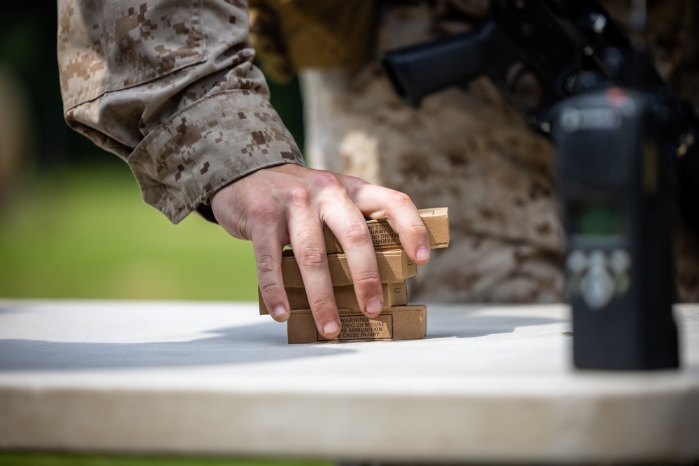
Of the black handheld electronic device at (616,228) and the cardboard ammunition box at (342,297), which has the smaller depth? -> black handheld electronic device
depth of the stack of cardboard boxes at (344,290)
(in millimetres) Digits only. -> 880
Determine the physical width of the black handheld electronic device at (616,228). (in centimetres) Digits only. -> 5.7
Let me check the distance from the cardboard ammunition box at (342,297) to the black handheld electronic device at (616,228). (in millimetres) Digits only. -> 282
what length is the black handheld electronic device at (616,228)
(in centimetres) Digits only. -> 15.1
